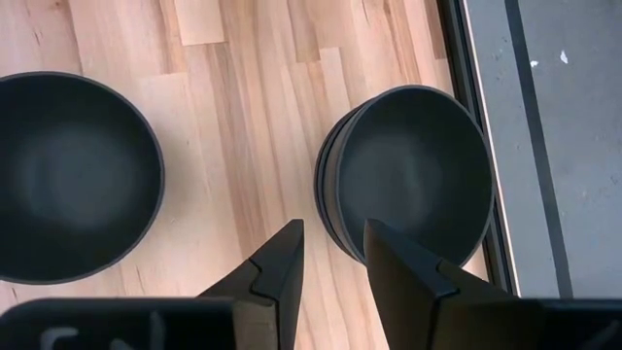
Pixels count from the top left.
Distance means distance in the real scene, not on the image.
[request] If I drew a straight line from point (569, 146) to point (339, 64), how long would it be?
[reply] The distance of point (569, 146) from point (339, 64) is about 1.665 meters.
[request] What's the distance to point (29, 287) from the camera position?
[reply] The depth at point (29, 287) is 0.281 meters.
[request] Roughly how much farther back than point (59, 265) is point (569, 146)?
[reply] In this image, point (569, 146) is behind point (59, 265) by roughly 1.261 meters.
